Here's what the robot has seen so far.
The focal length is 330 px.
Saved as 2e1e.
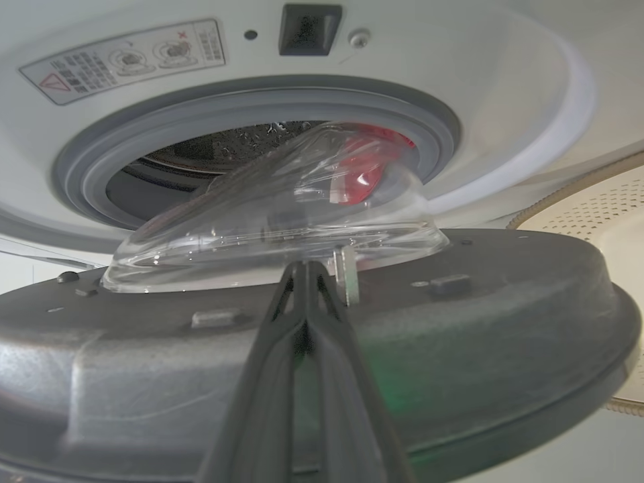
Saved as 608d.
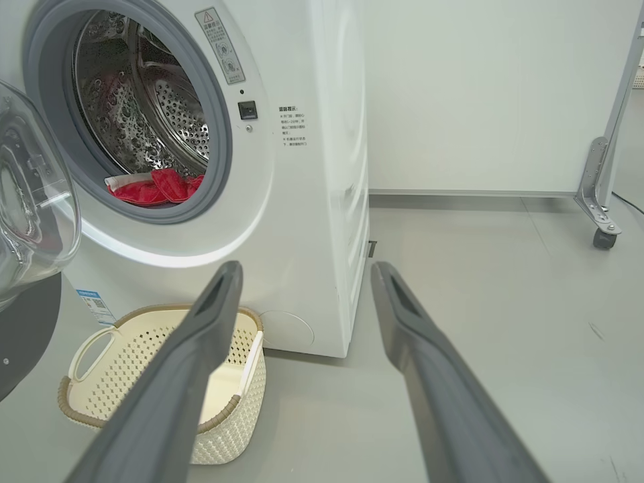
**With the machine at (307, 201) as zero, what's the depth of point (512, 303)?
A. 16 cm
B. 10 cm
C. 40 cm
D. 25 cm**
D. 25 cm

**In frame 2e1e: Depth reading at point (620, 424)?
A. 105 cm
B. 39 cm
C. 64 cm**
B. 39 cm

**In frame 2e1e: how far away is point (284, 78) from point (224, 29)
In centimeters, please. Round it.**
4 cm

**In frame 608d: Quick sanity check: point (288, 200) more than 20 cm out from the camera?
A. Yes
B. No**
A. Yes

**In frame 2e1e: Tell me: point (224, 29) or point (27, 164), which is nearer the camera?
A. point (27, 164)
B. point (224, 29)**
B. point (224, 29)

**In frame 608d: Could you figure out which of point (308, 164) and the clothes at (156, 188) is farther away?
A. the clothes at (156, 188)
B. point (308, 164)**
A. the clothes at (156, 188)

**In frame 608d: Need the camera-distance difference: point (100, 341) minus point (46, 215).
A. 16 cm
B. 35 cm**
A. 16 cm

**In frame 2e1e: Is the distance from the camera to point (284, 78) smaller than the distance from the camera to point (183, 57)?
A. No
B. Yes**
A. No

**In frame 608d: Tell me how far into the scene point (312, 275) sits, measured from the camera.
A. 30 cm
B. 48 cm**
B. 48 cm

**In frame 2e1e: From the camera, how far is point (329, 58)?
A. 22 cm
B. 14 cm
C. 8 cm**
B. 14 cm

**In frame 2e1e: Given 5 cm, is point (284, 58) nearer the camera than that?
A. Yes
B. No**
B. No

